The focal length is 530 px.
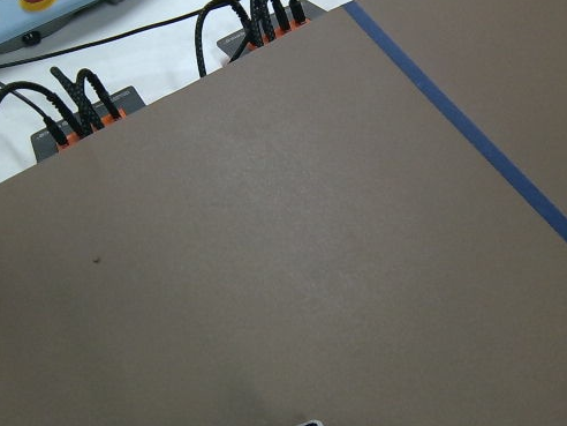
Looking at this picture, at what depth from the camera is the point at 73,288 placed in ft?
0.929

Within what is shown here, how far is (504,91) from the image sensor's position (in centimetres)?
31.7

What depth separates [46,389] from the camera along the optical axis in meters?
0.258

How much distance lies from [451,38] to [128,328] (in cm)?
26.1

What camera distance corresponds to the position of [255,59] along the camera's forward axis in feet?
1.141

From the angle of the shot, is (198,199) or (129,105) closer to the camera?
(198,199)

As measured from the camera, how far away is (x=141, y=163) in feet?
1.042

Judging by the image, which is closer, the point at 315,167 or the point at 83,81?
the point at 315,167

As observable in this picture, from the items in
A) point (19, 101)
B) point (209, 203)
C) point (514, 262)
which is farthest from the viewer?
point (19, 101)

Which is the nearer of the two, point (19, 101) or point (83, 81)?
point (83, 81)

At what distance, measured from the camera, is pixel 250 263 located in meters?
0.280

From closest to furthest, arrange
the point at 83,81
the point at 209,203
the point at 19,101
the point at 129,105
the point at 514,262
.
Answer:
the point at 514,262 → the point at 209,203 → the point at 83,81 → the point at 129,105 → the point at 19,101

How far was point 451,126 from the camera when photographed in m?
0.309

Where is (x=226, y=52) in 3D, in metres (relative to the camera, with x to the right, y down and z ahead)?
(-0.050, -0.140, 0.472)

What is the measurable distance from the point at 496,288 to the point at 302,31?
0.206 m

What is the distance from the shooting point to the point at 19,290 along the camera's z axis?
0.286m

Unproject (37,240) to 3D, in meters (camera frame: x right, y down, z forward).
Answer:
(-0.135, 0.015, 0.299)

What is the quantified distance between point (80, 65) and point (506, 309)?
42.4 cm

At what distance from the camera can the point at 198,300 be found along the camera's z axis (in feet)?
0.895

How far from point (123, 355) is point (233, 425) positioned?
0.065 m

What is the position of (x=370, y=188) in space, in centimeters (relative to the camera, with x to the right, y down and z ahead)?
(4.8, -1.3, 29.4)

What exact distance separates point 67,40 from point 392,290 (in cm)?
41.2

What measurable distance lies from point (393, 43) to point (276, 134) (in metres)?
0.101
